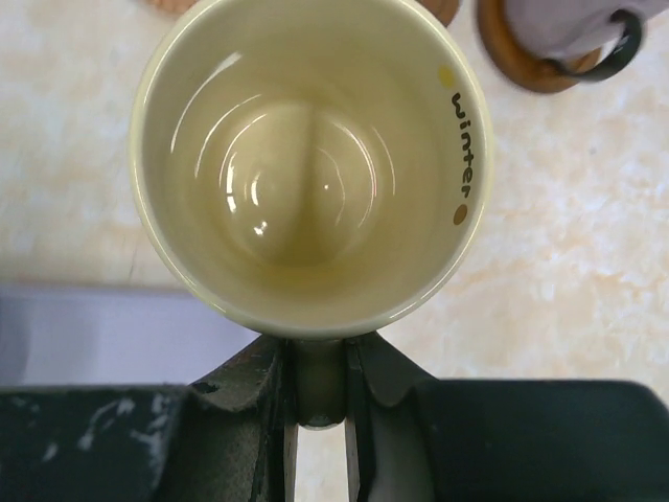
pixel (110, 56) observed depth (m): 0.240
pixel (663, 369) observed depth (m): 0.336
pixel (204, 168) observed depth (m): 0.126
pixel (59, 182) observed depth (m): 0.231
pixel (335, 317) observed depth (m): 0.102
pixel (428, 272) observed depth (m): 0.103
